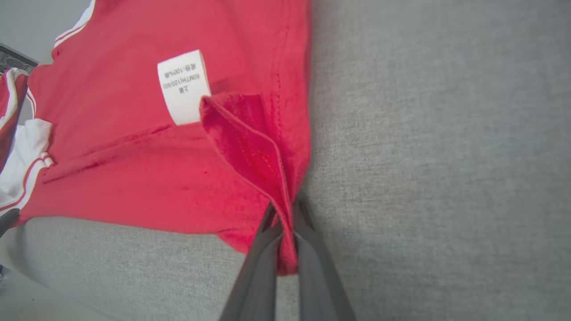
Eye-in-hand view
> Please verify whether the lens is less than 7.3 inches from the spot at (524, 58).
Yes
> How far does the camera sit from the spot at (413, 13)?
95 millimetres
